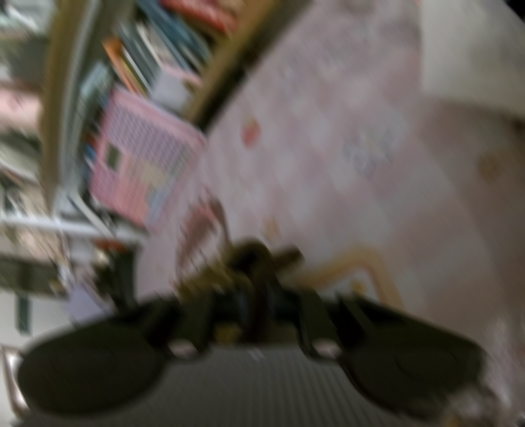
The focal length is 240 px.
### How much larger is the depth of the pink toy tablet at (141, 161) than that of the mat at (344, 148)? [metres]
0.273m.

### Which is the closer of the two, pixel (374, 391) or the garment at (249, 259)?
Pixel (374, 391).

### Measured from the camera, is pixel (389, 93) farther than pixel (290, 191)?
Nope.

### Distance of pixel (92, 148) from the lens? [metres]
0.483m.

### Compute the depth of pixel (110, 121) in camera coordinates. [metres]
0.404m.

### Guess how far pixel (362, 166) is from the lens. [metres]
0.172m.

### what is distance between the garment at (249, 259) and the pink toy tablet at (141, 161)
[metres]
0.428m.

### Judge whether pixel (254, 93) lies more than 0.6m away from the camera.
Nope.

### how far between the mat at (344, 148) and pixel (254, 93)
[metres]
0.189m.

